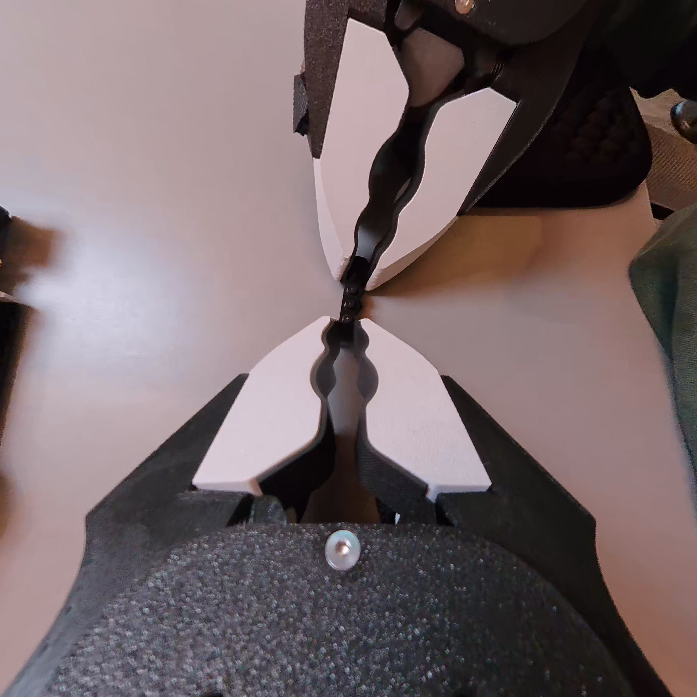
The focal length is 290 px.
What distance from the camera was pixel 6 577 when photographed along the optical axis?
0.112 metres

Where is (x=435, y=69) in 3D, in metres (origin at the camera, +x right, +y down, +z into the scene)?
(0.035, -0.113, 0.118)

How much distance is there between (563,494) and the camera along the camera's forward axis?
6.2 cm

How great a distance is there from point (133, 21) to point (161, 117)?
0.073m

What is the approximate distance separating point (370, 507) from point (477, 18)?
189mm

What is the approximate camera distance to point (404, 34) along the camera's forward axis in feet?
0.326

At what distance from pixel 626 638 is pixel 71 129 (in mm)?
274

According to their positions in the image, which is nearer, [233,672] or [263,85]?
[233,672]

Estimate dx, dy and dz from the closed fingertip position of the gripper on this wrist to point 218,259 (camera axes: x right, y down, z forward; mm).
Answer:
(-68, -38, 11)

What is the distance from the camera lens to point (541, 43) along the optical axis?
99 mm

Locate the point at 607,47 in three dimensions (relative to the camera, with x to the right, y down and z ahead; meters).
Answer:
(0.183, -0.213, 0.207)

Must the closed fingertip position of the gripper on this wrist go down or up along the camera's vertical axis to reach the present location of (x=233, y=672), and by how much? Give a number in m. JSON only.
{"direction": "down", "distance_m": 0.051}

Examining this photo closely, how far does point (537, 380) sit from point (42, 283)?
25.9 centimetres

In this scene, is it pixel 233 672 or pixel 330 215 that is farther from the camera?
pixel 330 215

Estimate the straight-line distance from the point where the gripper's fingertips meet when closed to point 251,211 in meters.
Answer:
0.089

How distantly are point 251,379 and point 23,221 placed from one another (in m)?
0.155

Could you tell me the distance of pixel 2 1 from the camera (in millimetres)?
168

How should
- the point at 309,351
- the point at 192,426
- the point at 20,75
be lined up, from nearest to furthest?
the point at 192,426 < the point at 309,351 < the point at 20,75

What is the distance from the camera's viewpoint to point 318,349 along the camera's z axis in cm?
10.7

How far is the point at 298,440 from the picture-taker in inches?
2.85

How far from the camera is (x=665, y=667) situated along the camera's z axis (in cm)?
14.3

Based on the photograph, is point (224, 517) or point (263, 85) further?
point (263, 85)

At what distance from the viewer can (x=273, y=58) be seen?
0.625 feet

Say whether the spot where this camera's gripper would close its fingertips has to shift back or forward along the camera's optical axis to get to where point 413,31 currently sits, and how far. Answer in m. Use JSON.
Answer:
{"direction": "back", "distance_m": 0.042}

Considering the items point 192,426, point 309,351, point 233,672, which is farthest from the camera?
point 309,351

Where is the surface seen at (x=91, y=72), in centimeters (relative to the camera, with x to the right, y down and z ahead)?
(-14.7, -15.8, 16.7)

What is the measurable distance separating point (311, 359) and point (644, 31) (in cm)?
31.8
